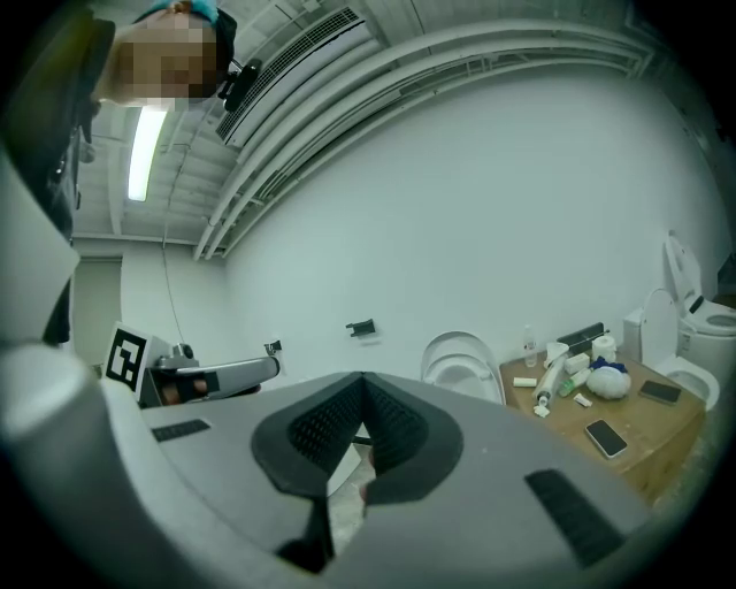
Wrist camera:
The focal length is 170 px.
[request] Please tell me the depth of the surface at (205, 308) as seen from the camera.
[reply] 1.90 m
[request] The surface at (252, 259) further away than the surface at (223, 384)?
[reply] Yes
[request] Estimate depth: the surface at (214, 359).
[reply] 1.80 m
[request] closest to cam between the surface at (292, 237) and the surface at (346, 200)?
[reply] The surface at (346, 200)
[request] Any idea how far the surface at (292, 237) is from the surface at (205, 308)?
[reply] 1.77 m
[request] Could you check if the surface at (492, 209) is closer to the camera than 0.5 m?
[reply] No
